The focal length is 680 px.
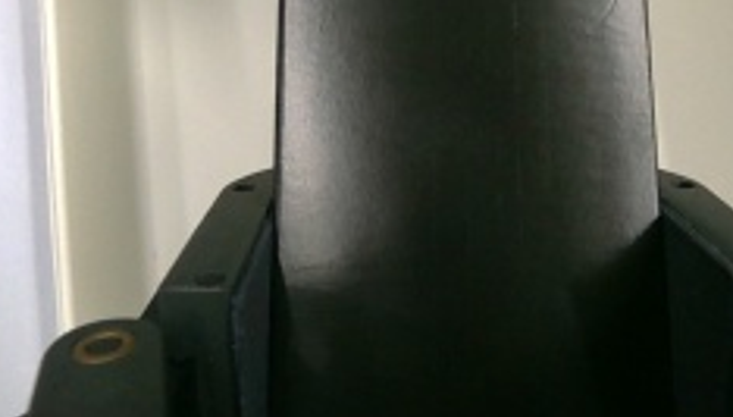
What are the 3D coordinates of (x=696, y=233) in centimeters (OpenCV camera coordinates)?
(3.8, 0.3, 7.6)

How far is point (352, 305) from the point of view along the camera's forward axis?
0.268 feet

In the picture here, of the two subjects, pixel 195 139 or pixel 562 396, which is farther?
pixel 195 139

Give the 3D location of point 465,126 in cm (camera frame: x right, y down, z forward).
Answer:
(1.2, -1.0, 8.3)

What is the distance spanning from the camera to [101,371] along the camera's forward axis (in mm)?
63

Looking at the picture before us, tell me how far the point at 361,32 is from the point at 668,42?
0.615 ft

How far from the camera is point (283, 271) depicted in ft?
0.271

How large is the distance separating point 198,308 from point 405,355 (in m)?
0.025

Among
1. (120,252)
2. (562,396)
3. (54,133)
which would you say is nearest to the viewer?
(562,396)

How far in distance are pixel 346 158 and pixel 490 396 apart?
0.108 ft

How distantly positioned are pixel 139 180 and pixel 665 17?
18.7 cm

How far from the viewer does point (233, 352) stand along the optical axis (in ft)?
0.232

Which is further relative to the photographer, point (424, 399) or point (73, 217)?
point (73, 217)

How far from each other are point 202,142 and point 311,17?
0.457 ft

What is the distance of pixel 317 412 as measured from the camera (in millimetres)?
80

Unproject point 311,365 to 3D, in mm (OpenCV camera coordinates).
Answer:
(-6, 18, 81)

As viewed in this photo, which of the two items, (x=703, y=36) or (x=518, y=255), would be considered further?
(x=703, y=36)

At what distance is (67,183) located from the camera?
0.185 meters

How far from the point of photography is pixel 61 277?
0.596 feet

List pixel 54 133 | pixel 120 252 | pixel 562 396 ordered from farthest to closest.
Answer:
pixel 120 252 > pixel 54 133 > pixel 562 396

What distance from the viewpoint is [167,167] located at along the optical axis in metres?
0.214

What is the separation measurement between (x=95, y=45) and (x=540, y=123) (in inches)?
6.29

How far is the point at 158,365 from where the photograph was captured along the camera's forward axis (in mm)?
64
